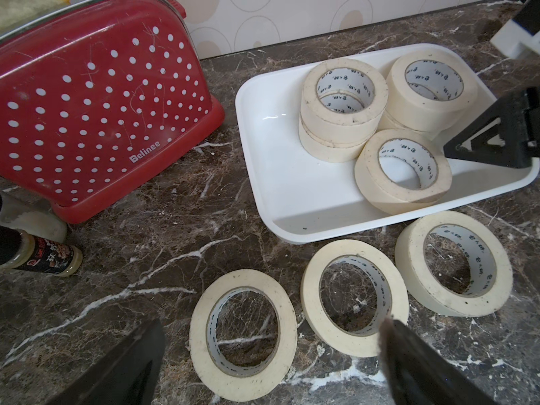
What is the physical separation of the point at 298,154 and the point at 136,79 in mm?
232

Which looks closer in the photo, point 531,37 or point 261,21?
point 531,37

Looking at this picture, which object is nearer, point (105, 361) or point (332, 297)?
point (105, 361)

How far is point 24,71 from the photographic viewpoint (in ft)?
0.635

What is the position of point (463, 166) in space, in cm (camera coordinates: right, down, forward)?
(30.3, -5.2, 35.1)

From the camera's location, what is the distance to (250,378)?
225 mm

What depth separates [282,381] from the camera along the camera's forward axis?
253mm

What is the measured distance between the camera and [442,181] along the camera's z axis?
29.3cm

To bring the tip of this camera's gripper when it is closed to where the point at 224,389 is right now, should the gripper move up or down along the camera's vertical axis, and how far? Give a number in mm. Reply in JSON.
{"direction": "down", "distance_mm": 121}

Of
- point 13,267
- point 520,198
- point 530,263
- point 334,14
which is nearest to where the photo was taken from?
point 13,267

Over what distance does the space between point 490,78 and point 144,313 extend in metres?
0.687

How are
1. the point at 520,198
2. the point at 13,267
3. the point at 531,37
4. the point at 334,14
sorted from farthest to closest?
the point at 334,14 → the point at 520,198 → the point at 13,267 → the point at 531,37

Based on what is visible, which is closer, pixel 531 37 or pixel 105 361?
pixel 105 361

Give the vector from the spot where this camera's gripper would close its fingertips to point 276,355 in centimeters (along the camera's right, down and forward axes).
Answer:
(0.6, 9.6, 13.7)

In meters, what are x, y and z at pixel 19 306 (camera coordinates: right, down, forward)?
(-0.322, 0.126, 0.294)

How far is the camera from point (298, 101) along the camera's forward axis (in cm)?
38.1

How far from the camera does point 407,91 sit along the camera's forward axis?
12.35 inches

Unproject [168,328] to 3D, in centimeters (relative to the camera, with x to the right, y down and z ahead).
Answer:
(-12.4, 14.4, 27.8)

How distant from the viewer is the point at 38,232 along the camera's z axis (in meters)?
0.288

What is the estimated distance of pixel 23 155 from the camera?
0.229 meters

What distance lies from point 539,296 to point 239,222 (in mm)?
391

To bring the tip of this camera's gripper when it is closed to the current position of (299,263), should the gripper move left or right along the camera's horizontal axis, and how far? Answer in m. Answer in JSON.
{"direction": "right", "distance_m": 0.039}

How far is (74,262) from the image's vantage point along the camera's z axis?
300 millimetres

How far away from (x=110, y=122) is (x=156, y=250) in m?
0.160

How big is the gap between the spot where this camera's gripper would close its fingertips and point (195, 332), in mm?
185

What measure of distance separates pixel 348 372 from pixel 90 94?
392 millimetres

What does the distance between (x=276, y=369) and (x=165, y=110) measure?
31.3cm
